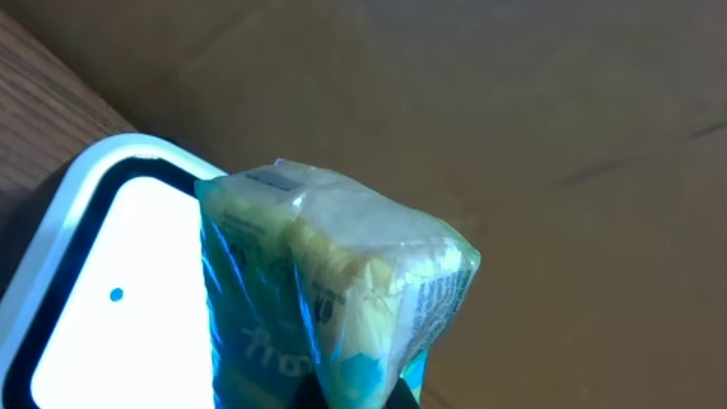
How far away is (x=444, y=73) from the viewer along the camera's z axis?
0.211 m

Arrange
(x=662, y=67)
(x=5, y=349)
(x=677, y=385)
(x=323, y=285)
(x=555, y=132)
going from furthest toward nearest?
1. (x=677, y=385)
2. (x=555, y=132)
3. (x=662, y=67)
4. (x=5, y=349)
5. (x=323, y=285)

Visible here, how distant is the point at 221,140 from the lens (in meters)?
0.264

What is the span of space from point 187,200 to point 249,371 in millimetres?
74

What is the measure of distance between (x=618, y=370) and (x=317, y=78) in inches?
10.65

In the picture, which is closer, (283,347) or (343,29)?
(283,347)

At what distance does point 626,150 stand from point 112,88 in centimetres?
24.9

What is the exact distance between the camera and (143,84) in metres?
0.251

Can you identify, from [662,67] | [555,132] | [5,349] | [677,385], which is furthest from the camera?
[677,385]

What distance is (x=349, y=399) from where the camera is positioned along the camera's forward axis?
0.247 feet

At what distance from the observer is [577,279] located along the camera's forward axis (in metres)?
0.273

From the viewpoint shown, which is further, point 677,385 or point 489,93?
point 677,385

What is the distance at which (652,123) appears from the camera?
20.4cm

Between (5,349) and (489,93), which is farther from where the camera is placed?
(489,93)

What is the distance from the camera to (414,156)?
0.243 metres

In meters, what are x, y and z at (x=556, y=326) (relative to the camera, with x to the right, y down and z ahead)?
(0.121, 0.077, 0.304)

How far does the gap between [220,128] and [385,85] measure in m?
0.094

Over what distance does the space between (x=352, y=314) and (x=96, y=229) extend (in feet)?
0.321

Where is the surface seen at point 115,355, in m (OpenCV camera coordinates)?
(-0.070, 0.043, 0.138)

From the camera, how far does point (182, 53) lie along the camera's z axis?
234mm

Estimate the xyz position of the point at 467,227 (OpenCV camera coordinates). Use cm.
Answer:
(5.6, 1.3, 26.7)

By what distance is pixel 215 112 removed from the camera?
25.3 centimetres
